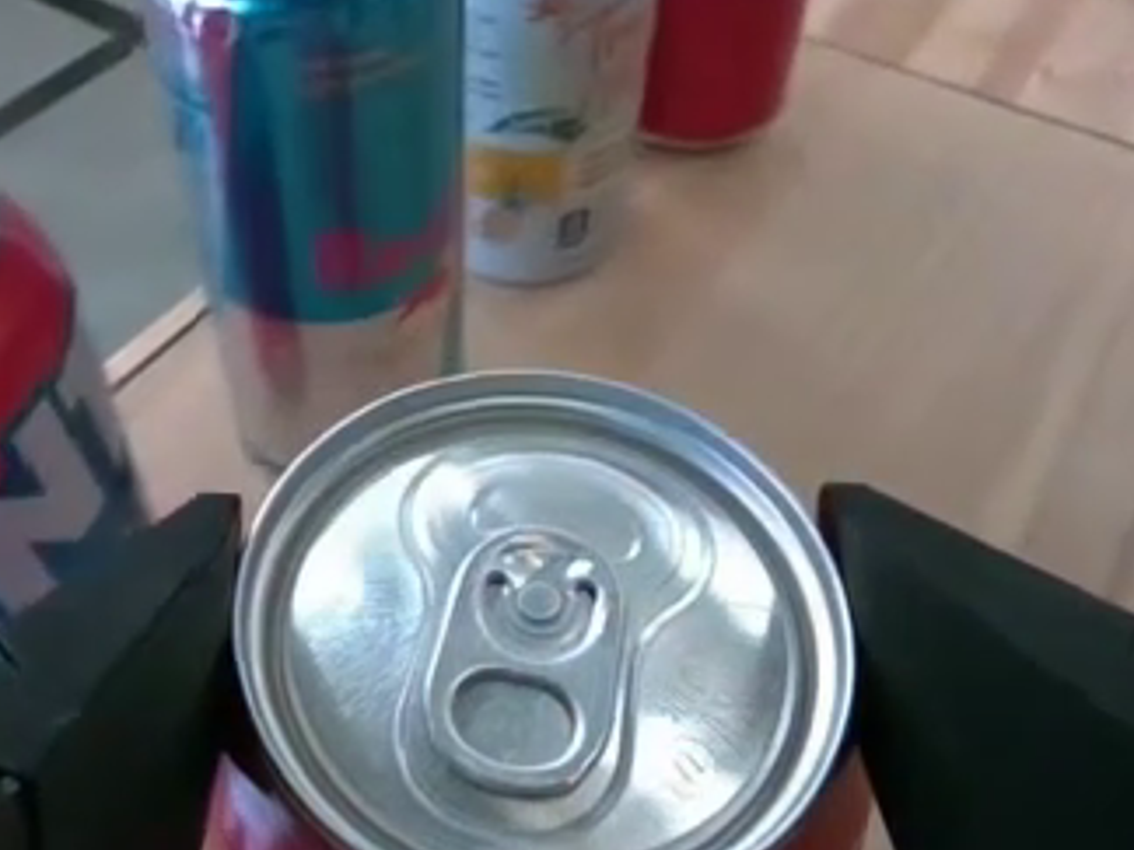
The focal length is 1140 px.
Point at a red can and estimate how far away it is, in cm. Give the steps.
Location: (554, 792)
Edge pixels: (239, 671), (852, 671)
Apparent size = 852 - 239 = 613 px
Physical size: about 5.1 cm
Distance = focal length * physical size / apparent size = 1140 * 5.1 / 613 = 9.5 cm
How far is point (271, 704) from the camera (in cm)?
9.1
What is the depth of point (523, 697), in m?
0.093
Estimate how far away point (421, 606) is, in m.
0.099
